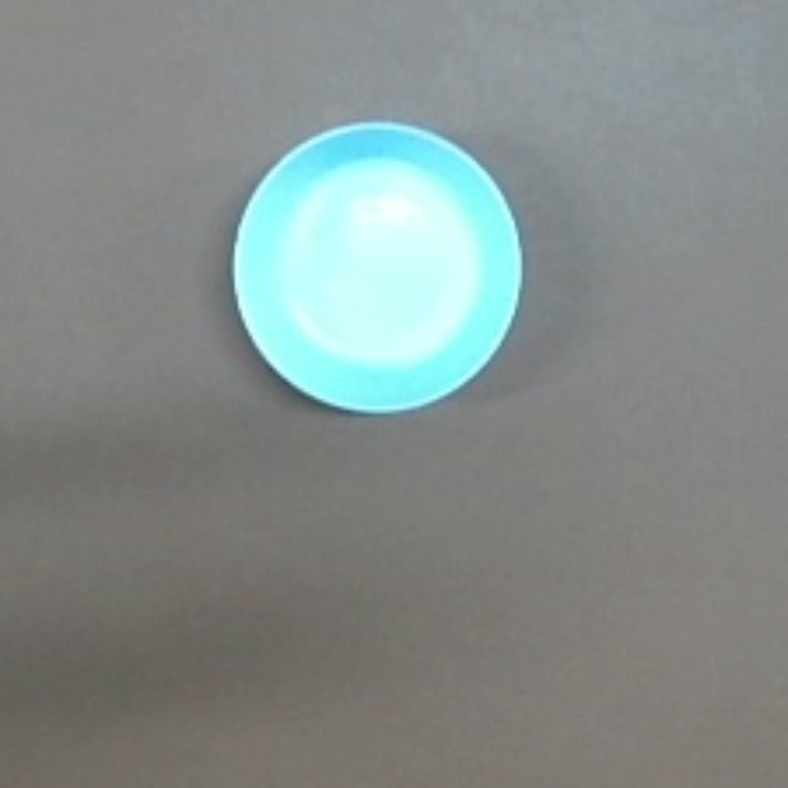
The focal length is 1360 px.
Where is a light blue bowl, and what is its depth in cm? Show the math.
Pixel: (372, 267)
Edges: (378, 124), (378, 411)
Span in the image = 411 - 124 = 287 px
Actual span ≈ 12.2 cm
Distance = focal length * actual span / span in the image = 1360 * 12.2 / 287 = 57.8 cm
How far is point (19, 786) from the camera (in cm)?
65.7
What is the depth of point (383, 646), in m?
0.642
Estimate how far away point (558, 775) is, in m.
0.652
